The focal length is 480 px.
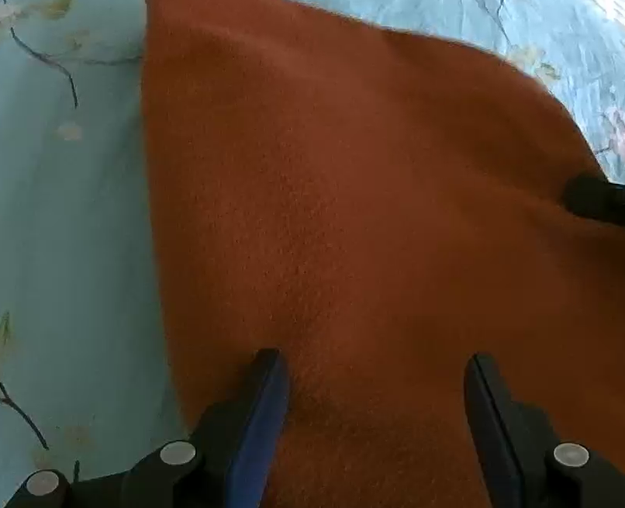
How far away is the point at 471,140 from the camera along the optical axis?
21.5 centimetres

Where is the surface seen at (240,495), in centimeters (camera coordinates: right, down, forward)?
(-1.4, 4.3, 7.8)

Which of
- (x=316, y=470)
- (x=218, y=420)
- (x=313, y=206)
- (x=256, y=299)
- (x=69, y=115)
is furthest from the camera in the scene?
(x=69, y=115)

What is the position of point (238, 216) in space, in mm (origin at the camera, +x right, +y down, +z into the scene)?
(-24, -12, 154)

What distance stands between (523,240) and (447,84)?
9.3 cm

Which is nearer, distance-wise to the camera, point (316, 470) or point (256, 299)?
point (316, 470)

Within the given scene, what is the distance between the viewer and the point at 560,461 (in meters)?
0.070

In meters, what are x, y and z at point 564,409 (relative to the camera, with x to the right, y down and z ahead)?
(0.089, 0.057, 0.150)

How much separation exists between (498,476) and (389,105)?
0.174 metres

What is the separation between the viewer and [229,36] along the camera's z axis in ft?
0.646

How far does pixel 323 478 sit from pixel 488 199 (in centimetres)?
13.6

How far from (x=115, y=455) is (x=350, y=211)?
113mm

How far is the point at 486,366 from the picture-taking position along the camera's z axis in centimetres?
10.5

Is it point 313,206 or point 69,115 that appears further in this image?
point 69,115

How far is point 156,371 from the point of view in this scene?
0.147 meters

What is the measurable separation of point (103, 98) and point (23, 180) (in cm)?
5.9

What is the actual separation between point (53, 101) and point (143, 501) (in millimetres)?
193

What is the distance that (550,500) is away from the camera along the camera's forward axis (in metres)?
0.066

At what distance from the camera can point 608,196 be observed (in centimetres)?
19.1

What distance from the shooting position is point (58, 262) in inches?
6.17

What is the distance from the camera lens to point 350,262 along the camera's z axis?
157 millimetres

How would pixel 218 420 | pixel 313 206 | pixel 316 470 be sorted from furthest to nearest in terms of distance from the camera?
pixel 313 206 → pixel 316 470 → pixel 218 420

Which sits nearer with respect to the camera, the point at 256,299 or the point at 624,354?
the point at 256,299
